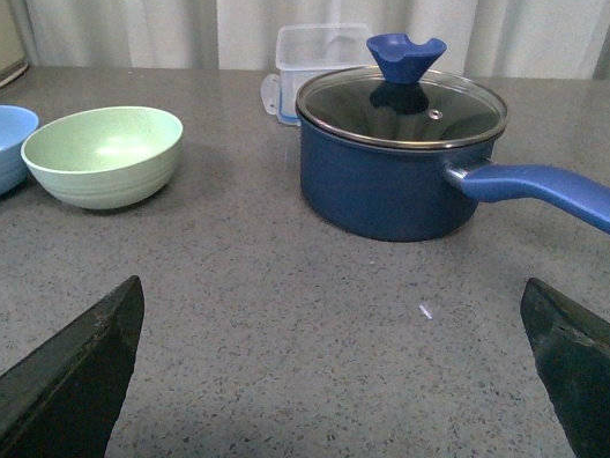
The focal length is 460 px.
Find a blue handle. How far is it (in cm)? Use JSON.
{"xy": [604, 208], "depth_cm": 23.5}
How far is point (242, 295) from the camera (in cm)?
31.3
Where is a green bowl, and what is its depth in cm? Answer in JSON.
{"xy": [104, 157], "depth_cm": 45.7}
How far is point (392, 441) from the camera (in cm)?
22.7
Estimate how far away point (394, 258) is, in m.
0.346
